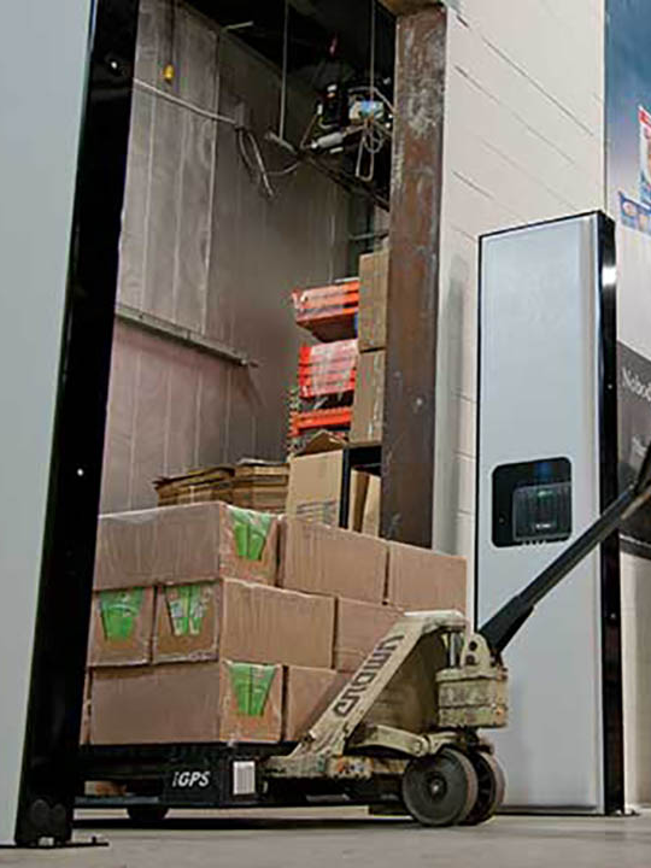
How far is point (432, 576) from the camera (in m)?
4.79
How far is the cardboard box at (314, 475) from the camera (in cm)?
596.1
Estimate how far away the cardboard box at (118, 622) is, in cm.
393.0
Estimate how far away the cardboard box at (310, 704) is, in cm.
400.8
